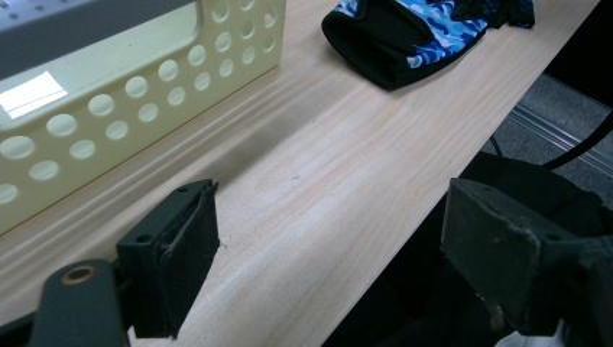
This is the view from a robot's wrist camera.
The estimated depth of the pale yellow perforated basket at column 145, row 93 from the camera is 131 mm.
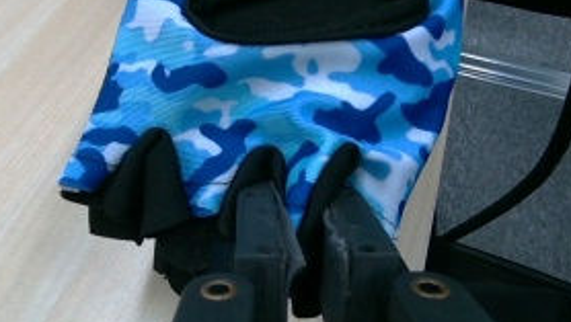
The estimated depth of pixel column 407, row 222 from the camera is 165 mm.
